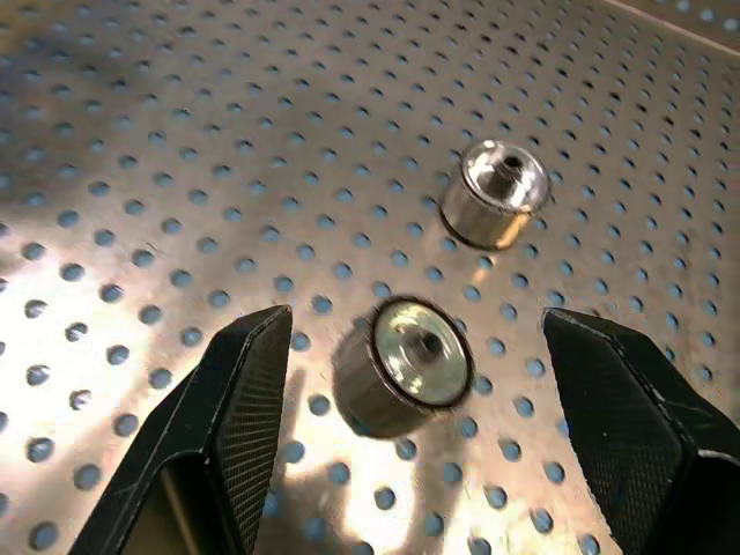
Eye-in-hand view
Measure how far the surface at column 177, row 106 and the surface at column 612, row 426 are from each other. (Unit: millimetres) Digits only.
195

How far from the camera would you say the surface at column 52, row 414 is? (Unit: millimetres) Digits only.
131

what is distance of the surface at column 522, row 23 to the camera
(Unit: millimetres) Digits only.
267

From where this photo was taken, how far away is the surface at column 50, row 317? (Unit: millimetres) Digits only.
143

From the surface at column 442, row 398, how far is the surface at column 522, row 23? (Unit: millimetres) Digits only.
237

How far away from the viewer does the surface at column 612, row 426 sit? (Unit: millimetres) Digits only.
74

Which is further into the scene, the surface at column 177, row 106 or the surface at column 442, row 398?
surface at column 177, row 106

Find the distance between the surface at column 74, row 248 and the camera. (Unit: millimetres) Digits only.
155

